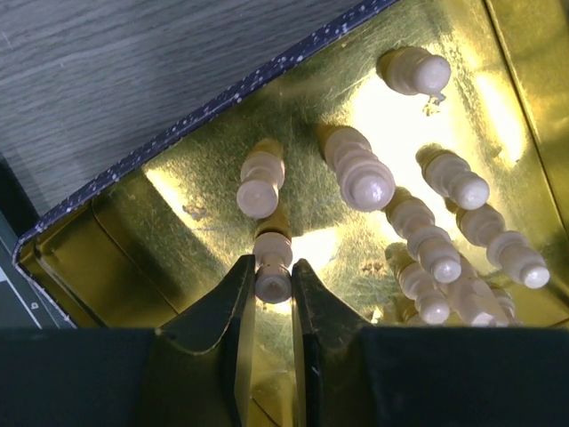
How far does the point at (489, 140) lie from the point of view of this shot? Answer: Estimated at 15.0 cm.
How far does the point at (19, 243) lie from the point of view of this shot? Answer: Estimated at 11.0 cm.
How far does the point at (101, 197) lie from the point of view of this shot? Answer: Estimated at 15.9 cm.
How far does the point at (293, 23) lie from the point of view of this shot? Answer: Estimated at 13.7 cm.
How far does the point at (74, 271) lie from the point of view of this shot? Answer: Estimated at 13.4 cm.
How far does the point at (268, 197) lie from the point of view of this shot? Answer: Estimated at 12.5 cm.
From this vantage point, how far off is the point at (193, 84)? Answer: Around 14.6 cm.
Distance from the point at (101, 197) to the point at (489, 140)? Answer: It comes to 15.8 cm.
